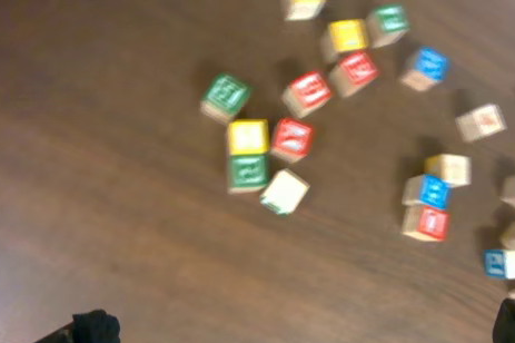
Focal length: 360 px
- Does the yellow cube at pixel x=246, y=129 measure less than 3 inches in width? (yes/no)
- Yes
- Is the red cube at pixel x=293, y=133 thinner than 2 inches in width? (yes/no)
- Yes
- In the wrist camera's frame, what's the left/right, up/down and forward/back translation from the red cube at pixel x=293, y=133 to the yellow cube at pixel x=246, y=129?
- Left 1.7 inches; up 0.0 inches; back 0.4 inches
